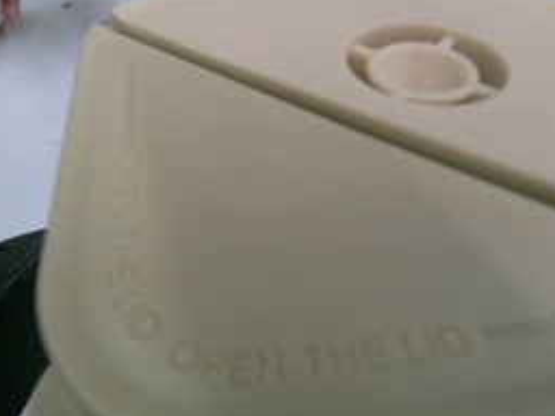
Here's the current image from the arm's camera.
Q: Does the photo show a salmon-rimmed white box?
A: No
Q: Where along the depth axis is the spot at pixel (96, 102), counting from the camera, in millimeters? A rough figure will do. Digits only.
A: 45
